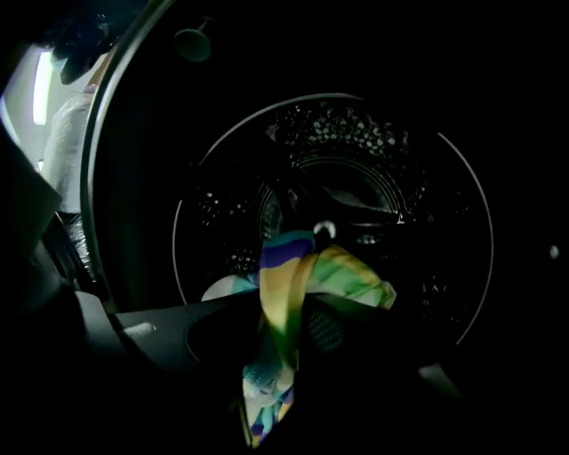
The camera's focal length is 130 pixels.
From where the picture was taken, the drum at [356, 169] is about 356 millimeters away.
The estimated depth of the surface at [362, 201] from the camera is 358 millimeters.
The surface at [367, 183] lies at roughly 349 millimeters from the camera.
From the lens, the surface at [379, 185] is about 335 millimeters away.
As far as I can tell, the surface at [333, 197] is 382 millimeters from the camera.
